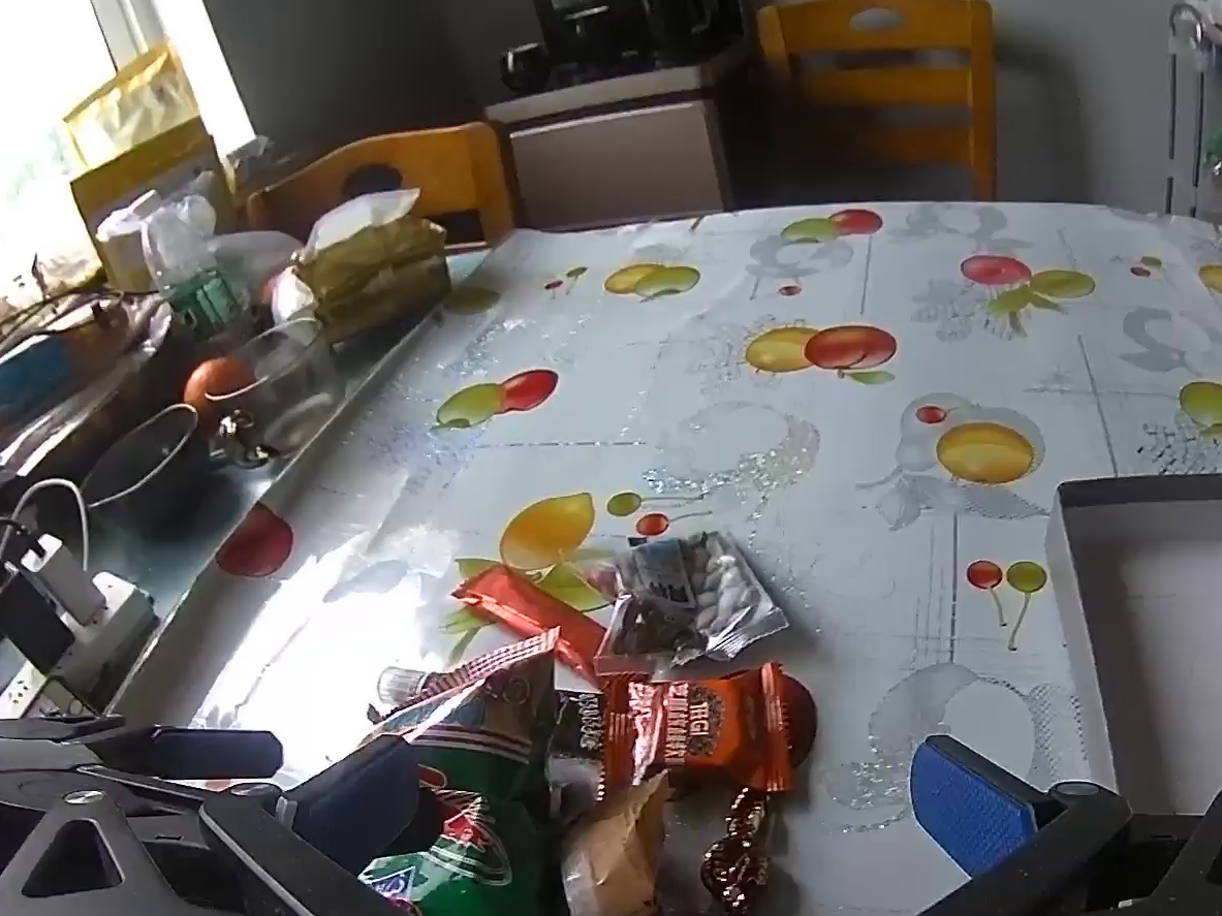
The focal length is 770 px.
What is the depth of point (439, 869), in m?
0.22
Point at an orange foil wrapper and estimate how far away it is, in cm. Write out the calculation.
Location: (728, 723)
Endpoints: (607, 728), (789, 727)
Apparent size = sqrt((789 - 607)^2 + (728 - 727)^2) = 182 px
Physical size ≈ 7.2 cm
Depth = focal length * physical size / apparent size = 770 * 7.2 / 182 = 30.5 cm
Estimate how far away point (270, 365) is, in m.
0.58
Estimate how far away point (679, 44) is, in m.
1.16
